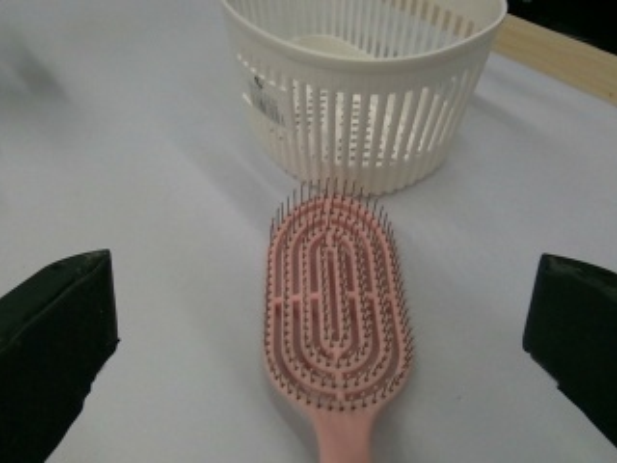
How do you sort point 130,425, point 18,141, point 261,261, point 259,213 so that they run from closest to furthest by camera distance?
point 130,425 → point 261,261 → point 259,213 → point 18,141

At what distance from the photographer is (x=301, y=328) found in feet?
0.671

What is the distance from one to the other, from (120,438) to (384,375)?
0.125 m

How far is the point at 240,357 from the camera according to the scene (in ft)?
0.688

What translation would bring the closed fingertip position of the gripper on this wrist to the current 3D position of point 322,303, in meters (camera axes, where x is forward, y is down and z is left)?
(0.099, 0.030, -0.007)

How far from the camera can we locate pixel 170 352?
0.212 metres

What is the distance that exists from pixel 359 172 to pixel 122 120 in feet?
0.659

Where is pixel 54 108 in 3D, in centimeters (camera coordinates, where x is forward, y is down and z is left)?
(33.4, -10.3, 21.2)

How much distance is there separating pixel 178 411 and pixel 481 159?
23.8 cm

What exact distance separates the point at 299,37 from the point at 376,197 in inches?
5.76

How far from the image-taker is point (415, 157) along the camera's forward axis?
244 mm

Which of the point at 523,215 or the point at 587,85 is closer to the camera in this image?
the point at 523,215

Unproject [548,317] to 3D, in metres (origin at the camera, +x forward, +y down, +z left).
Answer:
(0.088, 0.017, -0.048)

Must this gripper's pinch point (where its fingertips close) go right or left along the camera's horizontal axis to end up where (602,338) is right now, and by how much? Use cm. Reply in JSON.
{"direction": "right", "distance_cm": 5.1}

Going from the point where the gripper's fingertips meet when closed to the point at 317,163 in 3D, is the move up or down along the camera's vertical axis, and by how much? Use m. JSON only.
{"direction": "up", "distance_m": 0.046}

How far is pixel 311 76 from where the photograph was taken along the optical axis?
0.195m

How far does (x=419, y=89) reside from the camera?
0.197 metres

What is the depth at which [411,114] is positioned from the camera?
0.211 meters

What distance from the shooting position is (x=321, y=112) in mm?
217

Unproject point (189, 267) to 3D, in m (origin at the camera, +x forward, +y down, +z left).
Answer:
(0.241, 0.021, 0.070)

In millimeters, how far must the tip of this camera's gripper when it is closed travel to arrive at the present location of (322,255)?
116

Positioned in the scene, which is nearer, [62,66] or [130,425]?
[130,425]

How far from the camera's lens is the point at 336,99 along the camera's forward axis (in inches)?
7.97

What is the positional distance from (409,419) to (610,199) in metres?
0.183

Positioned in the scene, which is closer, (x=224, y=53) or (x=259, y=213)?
(x=259, y=213)

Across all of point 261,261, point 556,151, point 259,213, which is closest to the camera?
point 261,261

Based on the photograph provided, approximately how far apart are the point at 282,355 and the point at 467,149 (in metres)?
0.188
